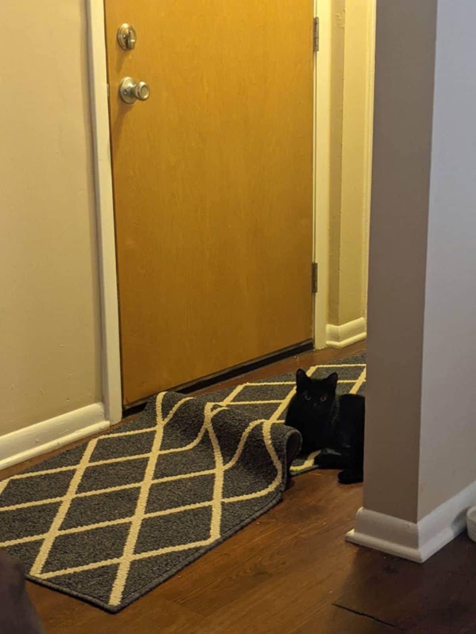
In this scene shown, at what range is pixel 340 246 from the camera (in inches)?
135

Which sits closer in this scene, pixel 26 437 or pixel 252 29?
pixel 26 437

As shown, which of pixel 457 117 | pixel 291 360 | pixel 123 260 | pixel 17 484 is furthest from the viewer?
pixel 291 360

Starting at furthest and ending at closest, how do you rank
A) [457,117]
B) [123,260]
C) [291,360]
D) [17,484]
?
[291,360] > [123,260] > [17,484] > [457,117]

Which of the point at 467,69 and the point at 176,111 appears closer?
the point at 467,69

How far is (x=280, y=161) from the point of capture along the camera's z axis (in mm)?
3137

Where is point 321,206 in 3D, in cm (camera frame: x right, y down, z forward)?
(34, -45, 337)

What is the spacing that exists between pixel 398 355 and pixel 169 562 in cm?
65

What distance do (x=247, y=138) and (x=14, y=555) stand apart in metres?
1.73

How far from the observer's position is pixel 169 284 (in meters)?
2.76

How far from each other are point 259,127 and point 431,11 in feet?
4.97

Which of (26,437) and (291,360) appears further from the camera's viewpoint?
(291,360)

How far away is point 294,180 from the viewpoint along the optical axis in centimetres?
321

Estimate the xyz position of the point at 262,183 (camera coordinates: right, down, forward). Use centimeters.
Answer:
(9, -49, 307)

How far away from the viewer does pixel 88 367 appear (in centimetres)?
254

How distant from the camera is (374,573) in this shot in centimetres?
171

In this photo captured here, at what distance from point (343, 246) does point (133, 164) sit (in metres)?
1.18

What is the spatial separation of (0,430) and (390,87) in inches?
55.3

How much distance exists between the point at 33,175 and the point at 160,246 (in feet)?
1.79

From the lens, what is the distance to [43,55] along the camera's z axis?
2.26 metres

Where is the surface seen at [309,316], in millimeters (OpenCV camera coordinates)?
(292, -2, 3410)

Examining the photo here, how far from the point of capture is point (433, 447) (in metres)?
1.77

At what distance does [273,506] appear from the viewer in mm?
2033
